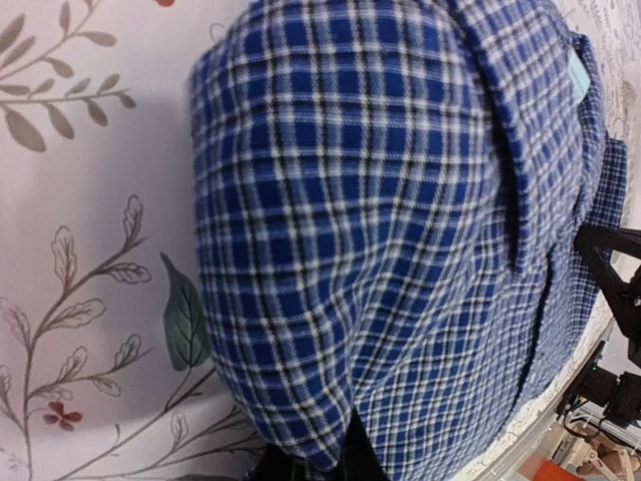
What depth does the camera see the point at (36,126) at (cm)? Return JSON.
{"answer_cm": 5.6}

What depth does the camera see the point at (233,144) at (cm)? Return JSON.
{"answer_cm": 6.0}

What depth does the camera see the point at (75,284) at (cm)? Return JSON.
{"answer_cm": 6.9}

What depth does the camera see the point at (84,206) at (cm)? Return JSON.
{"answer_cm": 6.7}

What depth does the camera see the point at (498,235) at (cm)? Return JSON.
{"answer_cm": 10.3}

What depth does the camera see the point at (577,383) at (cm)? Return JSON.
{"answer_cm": 40.7}

